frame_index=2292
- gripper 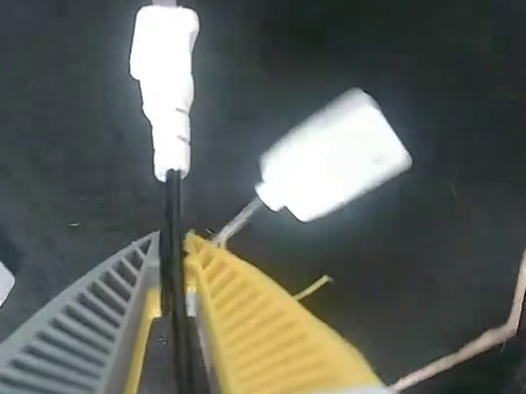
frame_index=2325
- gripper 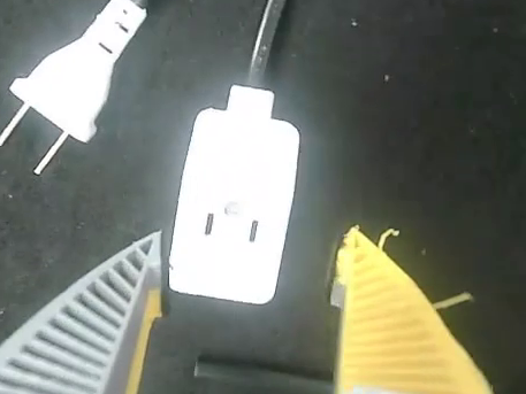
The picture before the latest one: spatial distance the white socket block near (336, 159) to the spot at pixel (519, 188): 88 mm.
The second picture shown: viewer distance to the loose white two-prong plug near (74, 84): 137 mm.
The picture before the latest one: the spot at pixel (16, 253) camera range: 231 mm.
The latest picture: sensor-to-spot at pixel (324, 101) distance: 156 mm.
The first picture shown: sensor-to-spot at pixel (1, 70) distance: 196 mm.
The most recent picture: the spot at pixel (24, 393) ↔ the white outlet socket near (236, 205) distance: 75 mm.
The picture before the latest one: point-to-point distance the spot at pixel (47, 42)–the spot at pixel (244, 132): 85 mm.
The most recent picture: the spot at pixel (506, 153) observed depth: 165 mm.
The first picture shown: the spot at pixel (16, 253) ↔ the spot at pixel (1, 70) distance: 83 mm.
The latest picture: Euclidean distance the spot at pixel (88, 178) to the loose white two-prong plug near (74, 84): 31 mm.
